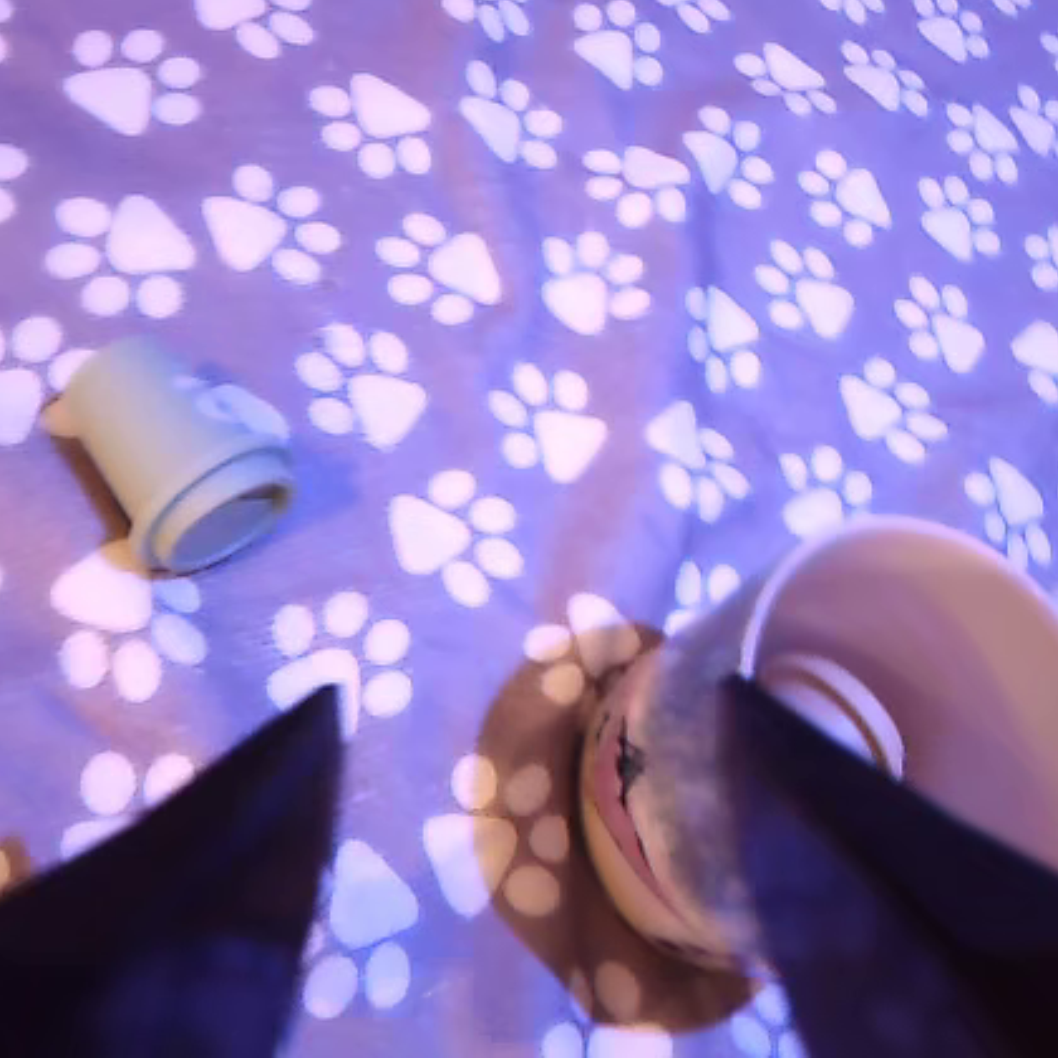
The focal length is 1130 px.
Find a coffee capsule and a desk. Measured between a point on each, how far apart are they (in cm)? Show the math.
Coffee capsule: pixel (177, 454), depth ≈ 22.1 cm
Desk: pixel (981, 152), depth ≈ 39.0 cm
Offset in the image plane ≈ 25.2 cm
Depth offset = 39.0 - 22.1 = 16.9 cm
Total distance = √(offset in the image plane² + depth offset²) = √(25.2² + 16.9²) = 30.3 cm
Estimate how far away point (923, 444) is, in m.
0.328
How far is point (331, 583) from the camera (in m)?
0.250
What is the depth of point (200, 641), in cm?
23.4
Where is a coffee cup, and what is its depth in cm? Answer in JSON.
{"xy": [928, 716], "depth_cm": 24.4}
